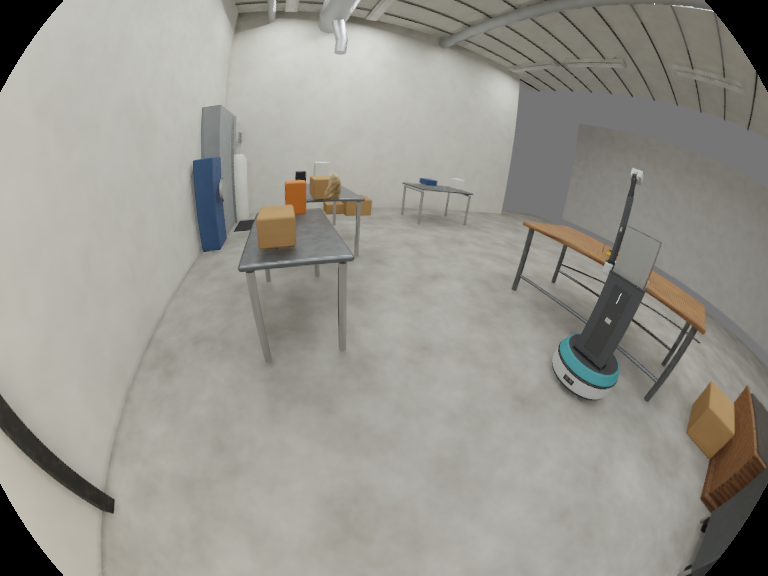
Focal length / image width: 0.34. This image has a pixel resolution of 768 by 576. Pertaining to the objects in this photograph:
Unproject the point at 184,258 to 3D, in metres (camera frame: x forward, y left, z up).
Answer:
(2.532, 2.461, 0.364)

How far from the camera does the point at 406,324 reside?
2158mm

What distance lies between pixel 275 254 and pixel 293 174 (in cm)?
464.3

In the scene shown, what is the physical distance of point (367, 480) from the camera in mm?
1003

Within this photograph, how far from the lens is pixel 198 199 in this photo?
2.782m

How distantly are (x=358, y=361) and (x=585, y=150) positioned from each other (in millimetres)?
13168

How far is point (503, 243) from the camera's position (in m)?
4.653

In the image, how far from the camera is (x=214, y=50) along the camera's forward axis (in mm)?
2290

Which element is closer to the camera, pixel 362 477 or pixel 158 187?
pixel 362 477

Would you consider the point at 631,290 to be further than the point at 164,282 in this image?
No

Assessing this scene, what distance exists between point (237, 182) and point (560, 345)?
5658 millimetres

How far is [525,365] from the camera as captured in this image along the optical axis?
177.3 centimetres

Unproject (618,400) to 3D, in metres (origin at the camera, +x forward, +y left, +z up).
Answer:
(1.358, -1.913, -0.918)

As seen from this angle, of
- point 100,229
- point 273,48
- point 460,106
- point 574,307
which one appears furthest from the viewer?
point 460,106

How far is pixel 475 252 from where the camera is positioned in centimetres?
396.0

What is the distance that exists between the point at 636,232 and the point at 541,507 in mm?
1667

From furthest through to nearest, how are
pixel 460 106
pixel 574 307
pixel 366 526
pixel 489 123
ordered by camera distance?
1. pixel 489 123
2. pixel 460 106
3. pixel 574 307
4. pixel 366 526

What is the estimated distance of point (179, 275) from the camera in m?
2.356

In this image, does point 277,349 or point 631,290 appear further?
point 277,349

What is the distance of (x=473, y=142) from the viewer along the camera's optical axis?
6.219 m

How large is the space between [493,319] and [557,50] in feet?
21.672

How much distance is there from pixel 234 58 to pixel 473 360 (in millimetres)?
6706

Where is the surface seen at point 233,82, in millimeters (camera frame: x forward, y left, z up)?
(3553, 3135, 4281)
